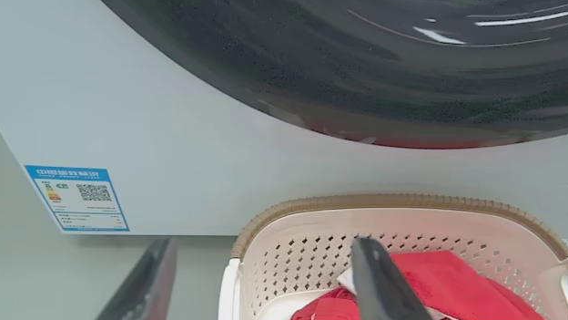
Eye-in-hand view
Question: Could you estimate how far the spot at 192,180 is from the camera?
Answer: 393 millimetres

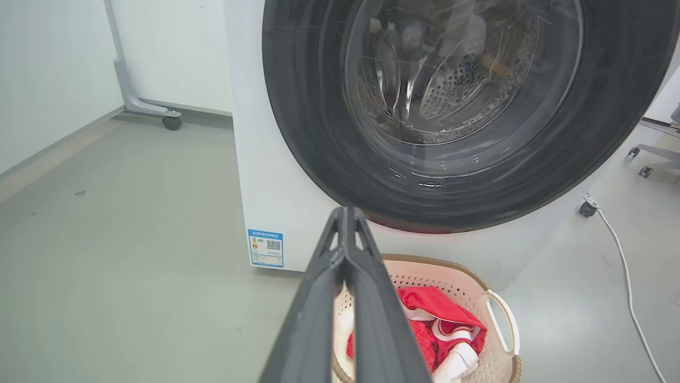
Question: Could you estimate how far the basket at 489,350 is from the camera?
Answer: 422 millimetres

